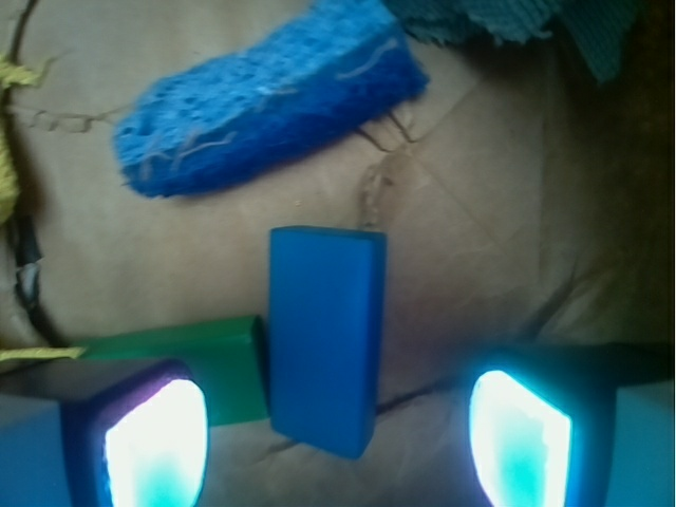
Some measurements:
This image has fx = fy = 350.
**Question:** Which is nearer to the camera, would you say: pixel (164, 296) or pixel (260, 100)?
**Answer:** pixel (260, 100)

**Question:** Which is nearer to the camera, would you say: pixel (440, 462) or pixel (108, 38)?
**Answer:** pixel (108, 38)

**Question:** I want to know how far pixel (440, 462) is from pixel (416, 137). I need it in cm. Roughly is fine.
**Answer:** about 10 cm

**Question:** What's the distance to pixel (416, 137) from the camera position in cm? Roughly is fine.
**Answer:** about 10 cm

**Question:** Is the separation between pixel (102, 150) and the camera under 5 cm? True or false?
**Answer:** false

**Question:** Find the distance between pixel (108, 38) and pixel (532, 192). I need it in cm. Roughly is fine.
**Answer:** about 13 cm

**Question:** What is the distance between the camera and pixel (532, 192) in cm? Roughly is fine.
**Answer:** about 10 cm

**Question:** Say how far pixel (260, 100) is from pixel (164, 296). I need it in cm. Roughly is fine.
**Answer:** about 7 cm

